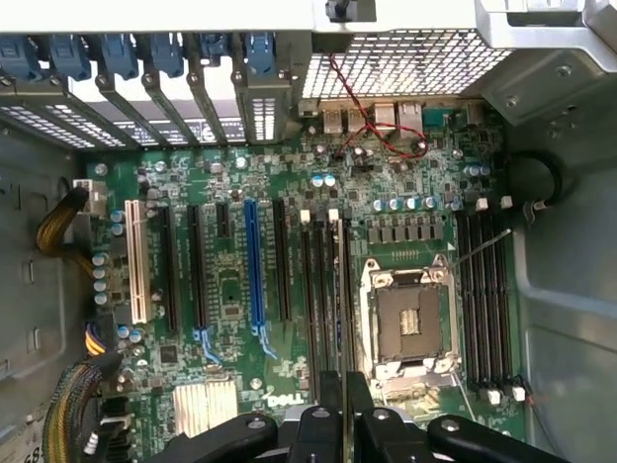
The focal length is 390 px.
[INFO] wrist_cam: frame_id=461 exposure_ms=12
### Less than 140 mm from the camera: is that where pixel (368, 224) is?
no

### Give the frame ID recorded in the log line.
461

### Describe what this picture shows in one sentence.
A black gripper reaches into an open metal computer case with a green Dell circuit board inside.

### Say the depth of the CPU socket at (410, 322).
301 mm

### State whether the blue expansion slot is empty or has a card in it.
Empty

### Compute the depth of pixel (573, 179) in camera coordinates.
249 mm

